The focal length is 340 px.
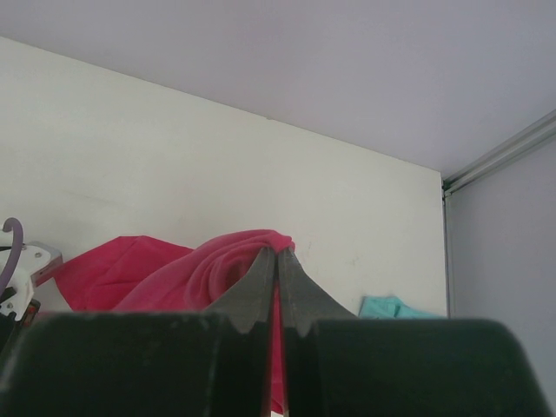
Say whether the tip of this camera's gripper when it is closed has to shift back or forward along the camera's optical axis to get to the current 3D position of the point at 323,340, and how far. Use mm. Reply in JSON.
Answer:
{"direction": "back", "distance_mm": 117}

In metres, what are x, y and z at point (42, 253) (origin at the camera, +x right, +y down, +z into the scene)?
(-0.251, 0.043, 0.356)

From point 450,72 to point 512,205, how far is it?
0.908ft

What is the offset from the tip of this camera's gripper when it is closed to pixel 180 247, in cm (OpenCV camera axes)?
(-15.6, 3.7, 38.9)

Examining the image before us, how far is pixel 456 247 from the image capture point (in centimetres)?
72.0

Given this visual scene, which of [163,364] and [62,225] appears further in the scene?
[62,225]

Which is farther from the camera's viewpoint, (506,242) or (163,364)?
(506,242)

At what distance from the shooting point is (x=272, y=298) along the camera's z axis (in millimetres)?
91

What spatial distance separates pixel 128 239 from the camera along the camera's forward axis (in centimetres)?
52.3

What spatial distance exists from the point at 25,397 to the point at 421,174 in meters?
0.790

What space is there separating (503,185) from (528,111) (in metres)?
0.143

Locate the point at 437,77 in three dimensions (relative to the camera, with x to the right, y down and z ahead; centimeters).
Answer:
(25.1, -21.4, 53.3)

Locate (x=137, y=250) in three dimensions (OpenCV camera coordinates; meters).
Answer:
(-0.215, 0.057, 0.513)

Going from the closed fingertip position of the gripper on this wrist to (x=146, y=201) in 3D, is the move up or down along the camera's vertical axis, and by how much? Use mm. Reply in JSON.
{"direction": "up", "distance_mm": 35}

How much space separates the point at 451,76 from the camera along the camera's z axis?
1.726ft

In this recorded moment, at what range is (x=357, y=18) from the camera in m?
0.465

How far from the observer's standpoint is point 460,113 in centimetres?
59.4

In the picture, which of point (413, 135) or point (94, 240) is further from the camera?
point (413, 135)

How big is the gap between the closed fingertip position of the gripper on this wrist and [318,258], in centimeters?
46.0

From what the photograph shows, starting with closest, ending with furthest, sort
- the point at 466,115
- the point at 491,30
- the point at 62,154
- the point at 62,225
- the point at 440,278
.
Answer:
the point at 491,30, the point at 62,225, the point at 62,154, the point at 466,115, the point at 440,278

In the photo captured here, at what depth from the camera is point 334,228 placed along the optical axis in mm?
630

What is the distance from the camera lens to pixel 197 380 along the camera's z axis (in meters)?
0.030

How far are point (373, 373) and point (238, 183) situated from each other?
0.589 metres

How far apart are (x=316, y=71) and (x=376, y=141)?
8.37 inches

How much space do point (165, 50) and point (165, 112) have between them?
106 millimetres

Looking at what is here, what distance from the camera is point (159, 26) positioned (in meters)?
0.522

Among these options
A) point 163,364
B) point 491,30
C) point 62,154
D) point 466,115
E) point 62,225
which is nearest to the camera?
point 163,364
